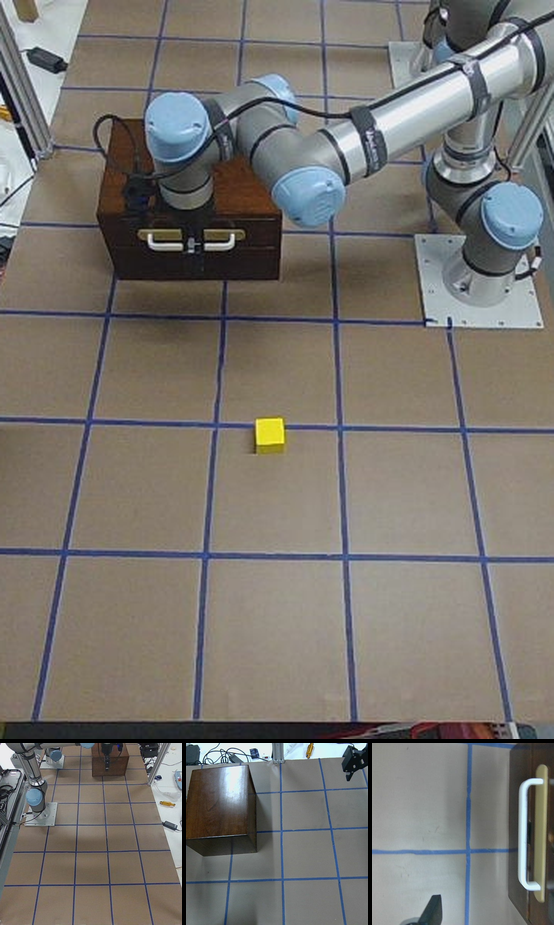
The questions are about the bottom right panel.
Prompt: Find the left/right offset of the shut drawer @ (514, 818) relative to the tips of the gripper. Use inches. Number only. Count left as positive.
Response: -2.4

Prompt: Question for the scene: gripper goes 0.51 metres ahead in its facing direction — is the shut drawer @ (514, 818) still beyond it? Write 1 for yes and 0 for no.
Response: 0

